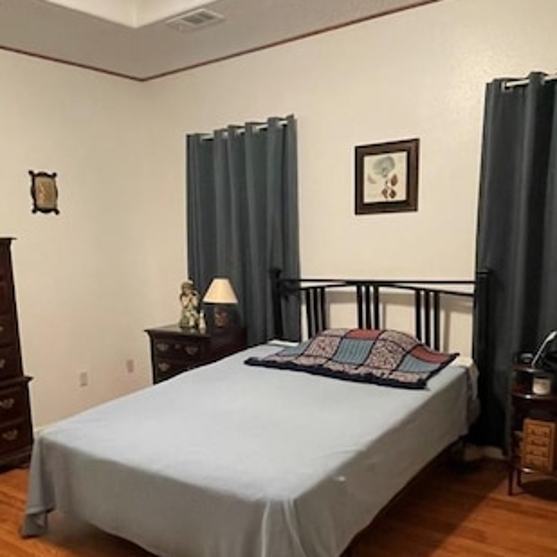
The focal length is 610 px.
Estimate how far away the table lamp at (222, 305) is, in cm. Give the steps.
Endpoints: (220, 277), (219, 333)
Real span ≈ 39.0 cm
Span in the image = √((220 - 219)² + (333 - 277)²) = 56 px
Distance = focal length · real span / span in the image = 610 · 39.0 / 56 = 424.8 cm
